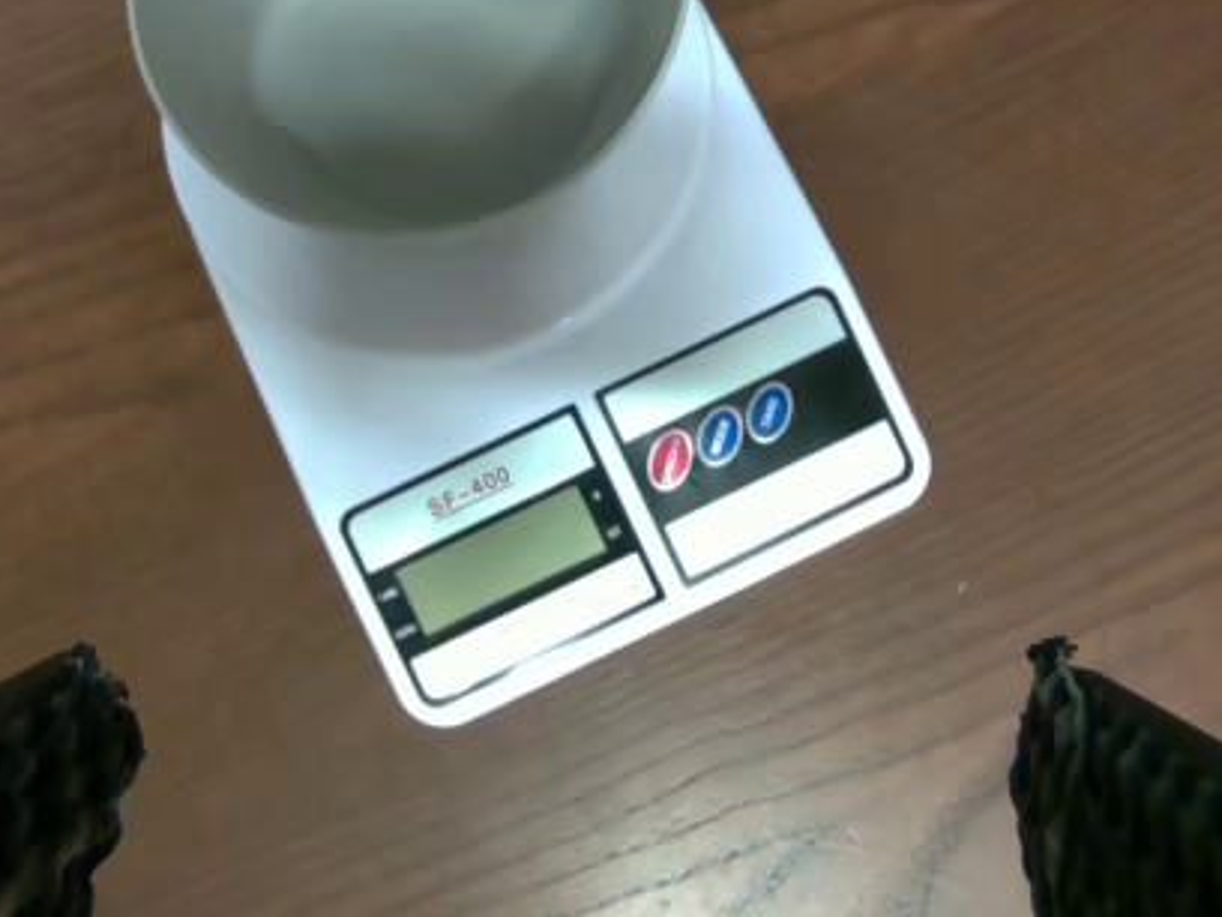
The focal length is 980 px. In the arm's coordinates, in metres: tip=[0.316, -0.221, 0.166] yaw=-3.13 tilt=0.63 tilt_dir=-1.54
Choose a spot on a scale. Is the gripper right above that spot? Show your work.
Scale: pixel (591, 412)
Going straight down, the gripper lands at: (587, 617)
Offset right in the image ≈ 0.001 m
Offset up in the image ≈ 0.053 m
Image right, in the arm's axes = (cos(yaw), sin(yaw)) = (cos(-3.13), sin(-3.13)) = (-1.000, -0.012)
Image up, in the arm's axes = (-sin(yaw), cos(yaw)) = (0.012, -1.000)
Move = offset right × image right + offset up × image up = 0.001 × (-1.000, -0.012) + 0.053 × (0.012, -1.000) = (0.000, -0.053) m
Target = tip + move = (0.316, -0.221) + (0.000, -0.053) = (0.316, -0.274) m
Distance to move = √(0.000² + (-0.053)²) = 0.053 m
Lined up (within 0.02 m)? 0.053 ≥ 0.02, so no
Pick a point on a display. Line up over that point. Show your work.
Display: pixel (537, 540)
Going straight down, the gripper lands at: (587, 617)
Offset right in the image ≈ -0.013 m
Offset up in the image ≈ 0.019 m
Image right, in the arm's axes = (cos(yaw), sin(yaw)) = (cos(-3.13), sin(-3.13)) = (-1.000, -0.012)
Image up, in the arm's axes = (-sin(yaw), cos(yaw)) = (0.012, -1.000)
Move = offset right × image right + offset up × image up = -0.013 × (-1.000, -0.012) + 0.019 × (0.012, -1.000) = (0.013, -0.019) m
Target = tip + move = (0.316, -0.221) + (0.013, -0.019) = (0.329, -0.240) m
Distance to move = √(0.013² + (-0.019)²) = 0.023 m
Lined up to begin with (within 0.02 m)? 0.023 ≥ 0.02, so no
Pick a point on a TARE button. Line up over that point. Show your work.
TARE button: pixel (717, 439)
Going straight down, the gripper lands at: (587, 617)
Offset right in the image ≈ 0.034 m
Offset up in the image ≈ 0.046 m
Image right, in the arm's axes = (cos(yaw), sin(yaw)) = (cos(-3.13), sin(-3.13)) = (-1.000, -0.012)
Image up, in the arm's axes = (-sin(yaw), cos(yaw)) = (0.012, -1.000)
Move = offset right × image right + offset up × image up = 0.034 × (-1.000, -0.012) + 0.046 × (0.012, -1.000) = (-0.033, -0.046) m
Target = tip + move = (0.316, -0.221) + (-0.033, -0.046) = (0.283, -0.267) m
Distance to move = √((-0.033)² + (-0.046)²) = 0.057 m
Lined up to begin with (within 0.02 m)? 0.057 ≥ 0.02, so no
